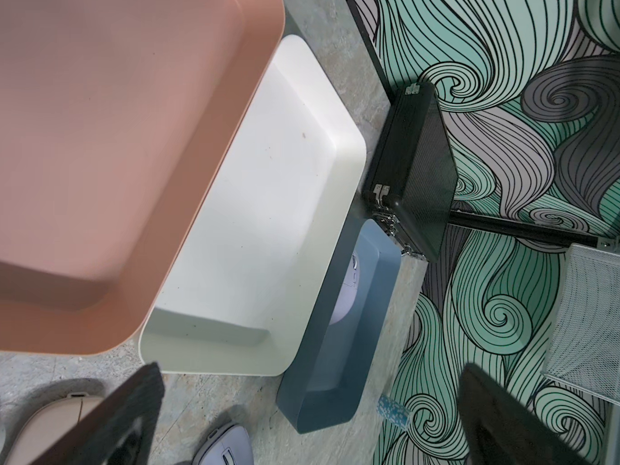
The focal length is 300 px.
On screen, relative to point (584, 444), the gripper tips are higher.
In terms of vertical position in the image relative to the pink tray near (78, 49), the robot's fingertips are further down.
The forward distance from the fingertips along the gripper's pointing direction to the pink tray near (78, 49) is 0.135m.
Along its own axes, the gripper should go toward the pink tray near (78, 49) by 0.135m to the left and 0.083m up.
